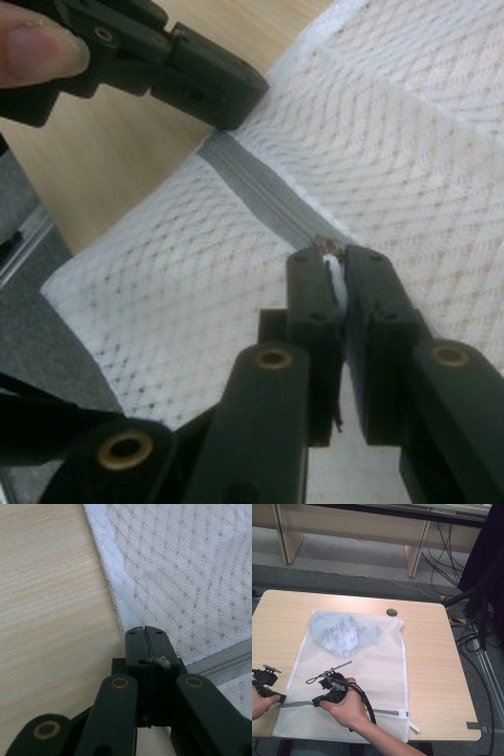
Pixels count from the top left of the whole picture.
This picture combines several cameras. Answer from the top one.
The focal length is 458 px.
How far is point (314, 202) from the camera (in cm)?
16.6
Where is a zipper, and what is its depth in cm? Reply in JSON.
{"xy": [267, 194], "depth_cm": 17.3}
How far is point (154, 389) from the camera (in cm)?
16.5
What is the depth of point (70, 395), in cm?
106.3
